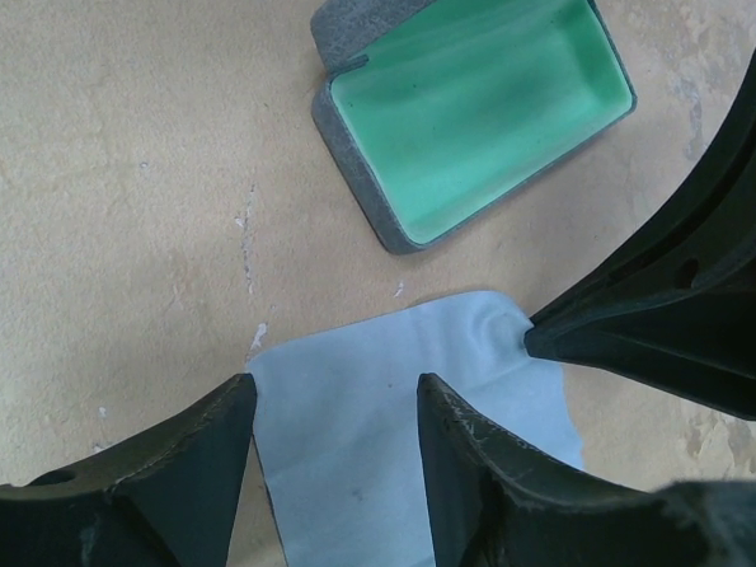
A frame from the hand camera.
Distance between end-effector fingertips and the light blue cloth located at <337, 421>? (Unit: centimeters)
2.3
